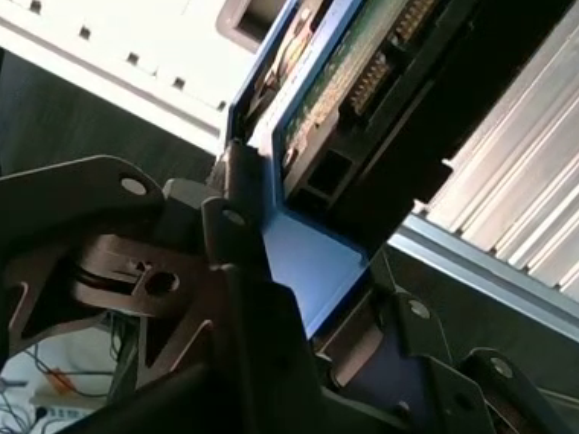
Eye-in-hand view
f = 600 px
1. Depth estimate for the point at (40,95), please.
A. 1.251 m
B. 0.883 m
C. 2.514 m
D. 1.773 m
A.
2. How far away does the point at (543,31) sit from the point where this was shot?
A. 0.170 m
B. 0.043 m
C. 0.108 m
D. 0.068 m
C.
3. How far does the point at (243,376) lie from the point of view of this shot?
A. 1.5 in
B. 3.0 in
B.
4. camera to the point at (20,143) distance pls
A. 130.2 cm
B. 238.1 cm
A.
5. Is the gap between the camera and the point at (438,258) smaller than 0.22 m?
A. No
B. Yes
A.
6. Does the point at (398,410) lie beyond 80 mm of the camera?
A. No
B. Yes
B.
